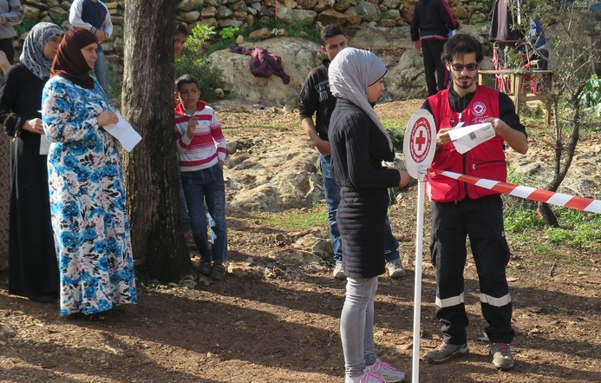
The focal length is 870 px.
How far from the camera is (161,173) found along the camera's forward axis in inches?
259

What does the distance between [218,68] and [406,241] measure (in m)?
7.59

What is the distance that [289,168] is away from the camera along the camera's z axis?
32.9ft

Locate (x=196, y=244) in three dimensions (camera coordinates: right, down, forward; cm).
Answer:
(-87, 44, 719)

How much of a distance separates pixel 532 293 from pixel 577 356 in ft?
4.69

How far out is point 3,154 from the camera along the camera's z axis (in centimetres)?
644

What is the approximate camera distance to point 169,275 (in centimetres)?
674

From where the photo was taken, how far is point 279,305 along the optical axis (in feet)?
21.6

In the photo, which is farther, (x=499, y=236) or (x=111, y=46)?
(x=111, y=46)

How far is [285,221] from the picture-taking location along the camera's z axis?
8.96 m

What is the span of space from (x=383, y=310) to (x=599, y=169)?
455 cm

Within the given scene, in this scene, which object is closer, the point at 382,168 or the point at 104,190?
the point at 382,168

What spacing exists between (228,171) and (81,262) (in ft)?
15.8

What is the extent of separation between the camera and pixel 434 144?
14.8ft

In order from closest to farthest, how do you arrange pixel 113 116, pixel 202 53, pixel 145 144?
pixel 113 116
pixel 145 144
pixel 202 53

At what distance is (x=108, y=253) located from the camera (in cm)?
569

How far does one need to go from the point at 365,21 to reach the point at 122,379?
14.5 m

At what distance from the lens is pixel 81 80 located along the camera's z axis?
550 centimetres

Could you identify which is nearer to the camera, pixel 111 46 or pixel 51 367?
pixel 51 367

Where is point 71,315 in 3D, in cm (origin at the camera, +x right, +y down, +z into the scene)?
(-154, 84, 581)

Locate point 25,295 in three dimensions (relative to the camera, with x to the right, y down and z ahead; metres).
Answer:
(-1.94, 0.73, 6.07)

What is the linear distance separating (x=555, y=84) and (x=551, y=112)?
110 inches

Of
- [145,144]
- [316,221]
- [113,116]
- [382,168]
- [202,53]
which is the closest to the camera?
[382,168]
